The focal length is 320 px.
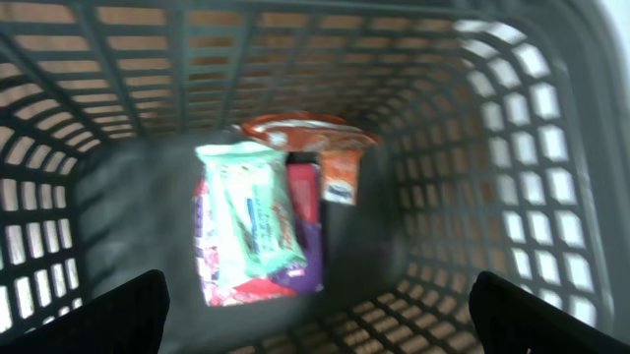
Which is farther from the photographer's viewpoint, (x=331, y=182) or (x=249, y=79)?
(x=331, y=182)

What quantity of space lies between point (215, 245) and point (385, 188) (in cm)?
23.1

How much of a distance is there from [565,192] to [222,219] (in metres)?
0.29

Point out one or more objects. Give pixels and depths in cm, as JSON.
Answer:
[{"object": "basket", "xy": [492, 147], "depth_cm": 29.8}, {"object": "orange packet", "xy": [310, 130], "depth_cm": 34.8}, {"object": "green packet", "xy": [251, 221], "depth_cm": 29.0}]

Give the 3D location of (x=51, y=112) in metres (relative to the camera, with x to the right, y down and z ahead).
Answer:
(-0.178, -0.043, 0.211)

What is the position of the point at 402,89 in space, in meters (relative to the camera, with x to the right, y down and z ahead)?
(0.089, -0.092, 0.336)

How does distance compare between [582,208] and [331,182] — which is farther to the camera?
[331,182]

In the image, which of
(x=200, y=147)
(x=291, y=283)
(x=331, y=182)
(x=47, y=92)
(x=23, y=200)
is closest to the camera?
(x=47, y=92)

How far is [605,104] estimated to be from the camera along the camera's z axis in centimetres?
22.1

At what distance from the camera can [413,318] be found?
1.127 ft

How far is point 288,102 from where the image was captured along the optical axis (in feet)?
0.99

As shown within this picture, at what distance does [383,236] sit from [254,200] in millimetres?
197

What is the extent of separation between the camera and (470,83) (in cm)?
29.3

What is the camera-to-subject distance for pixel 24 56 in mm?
154

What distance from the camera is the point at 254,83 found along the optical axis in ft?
0.80

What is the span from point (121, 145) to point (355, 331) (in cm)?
30.5

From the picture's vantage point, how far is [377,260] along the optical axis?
1.347 feet

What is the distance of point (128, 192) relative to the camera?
0.32 metres
